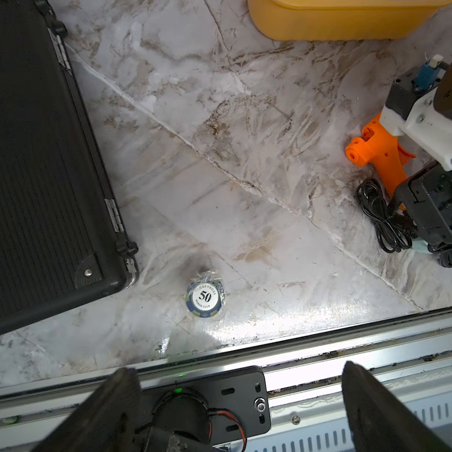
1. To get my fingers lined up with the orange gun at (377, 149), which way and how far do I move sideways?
Right by 16.0 cm.
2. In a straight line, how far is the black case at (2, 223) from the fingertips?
Approximately 24.4 cm.
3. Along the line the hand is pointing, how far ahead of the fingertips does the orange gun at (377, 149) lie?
Approximately 24.4 cm.
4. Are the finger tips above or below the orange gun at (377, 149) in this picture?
Below.
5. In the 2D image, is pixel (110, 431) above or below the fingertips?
Below.
